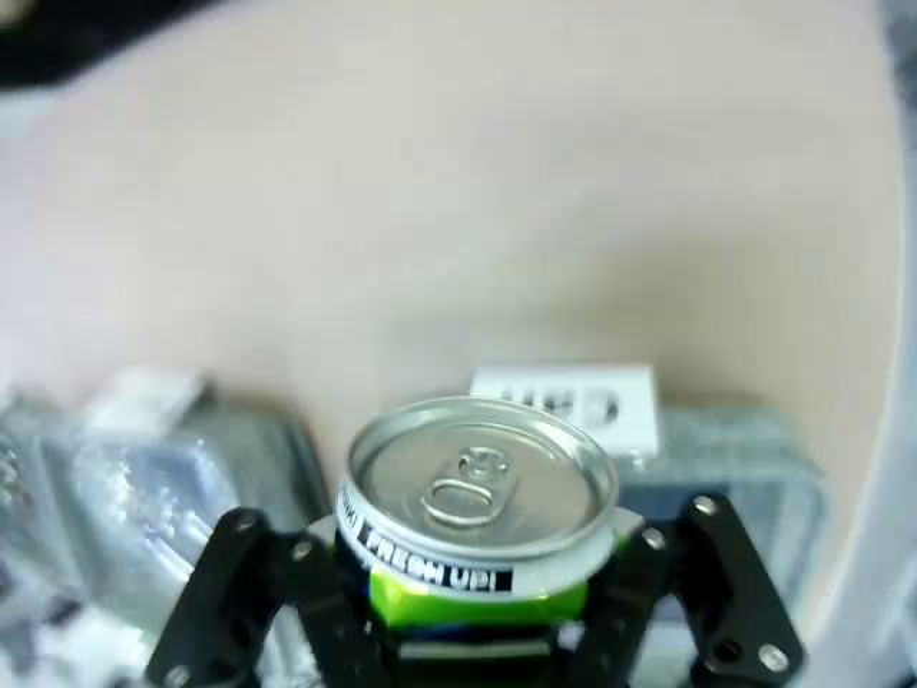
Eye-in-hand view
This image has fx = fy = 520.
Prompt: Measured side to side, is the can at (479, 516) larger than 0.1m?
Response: Nope.

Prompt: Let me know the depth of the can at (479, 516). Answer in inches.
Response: ~3.8in.

